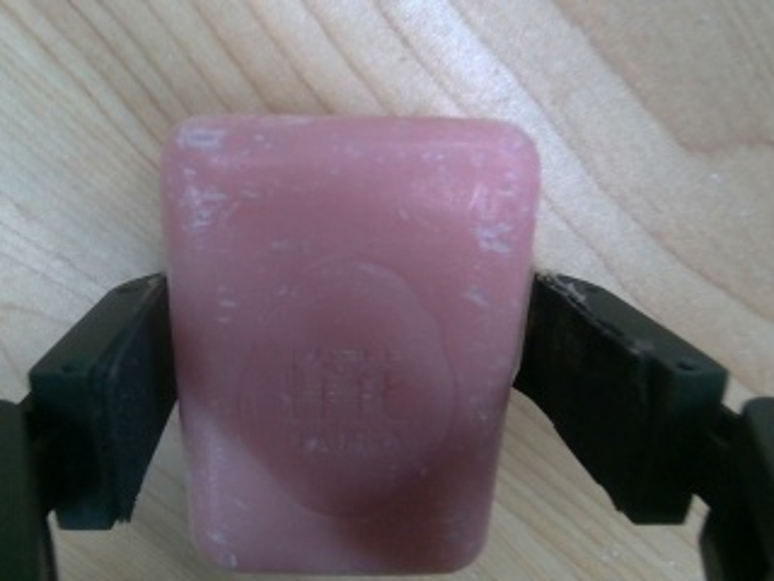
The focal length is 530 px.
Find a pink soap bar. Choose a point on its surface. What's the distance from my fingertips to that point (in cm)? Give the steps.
Where the fingertips would meet: at (364, 320), depth ≈ 11.2 cm
Pink soap bar: at (351, 223), depth ≈ 6.0 cm
Forward = object depth - fingertip depth = 6.0 - 11.2 = -5.2 cm
Right of the fingertips ≈ -0.6 cm
Down from the fingertips ≈ -1.4 cm
Total distance = sqrt(forward^2 + right^2 + down^2) = sqrt((-5.2)^2 + (-0.6)^2 + (-1.4)^2) = 5.4 cm
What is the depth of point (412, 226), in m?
0.060
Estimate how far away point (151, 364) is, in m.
0.074
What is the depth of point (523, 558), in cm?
12.2
